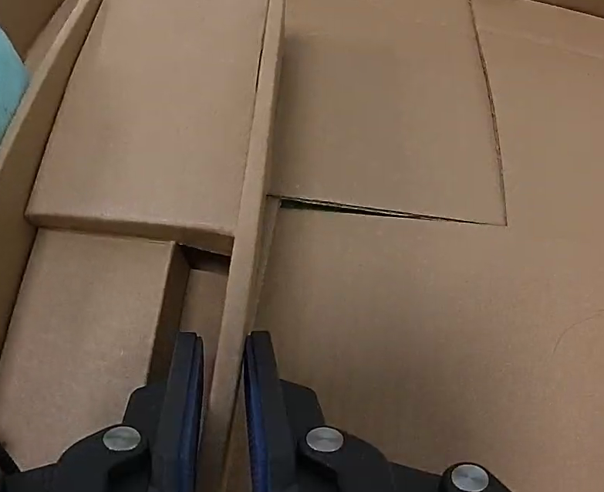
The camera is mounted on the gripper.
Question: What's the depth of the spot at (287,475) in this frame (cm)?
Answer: 7

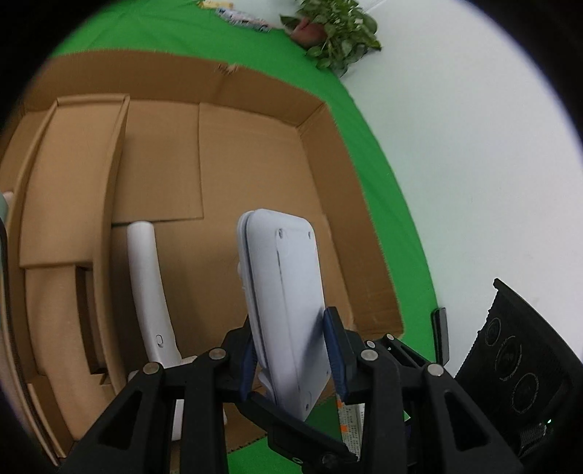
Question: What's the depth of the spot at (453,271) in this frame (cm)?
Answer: 52

